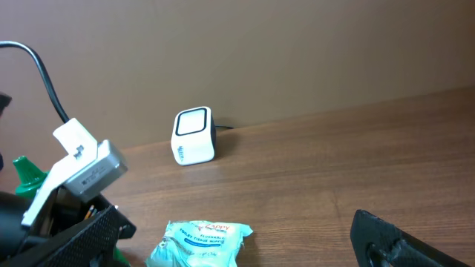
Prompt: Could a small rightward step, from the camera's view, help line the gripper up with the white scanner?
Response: No

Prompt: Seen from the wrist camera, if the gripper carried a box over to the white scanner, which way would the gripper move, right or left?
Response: Left

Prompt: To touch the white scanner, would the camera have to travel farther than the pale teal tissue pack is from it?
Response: Yes

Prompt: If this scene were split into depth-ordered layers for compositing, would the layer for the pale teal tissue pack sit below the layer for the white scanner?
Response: No

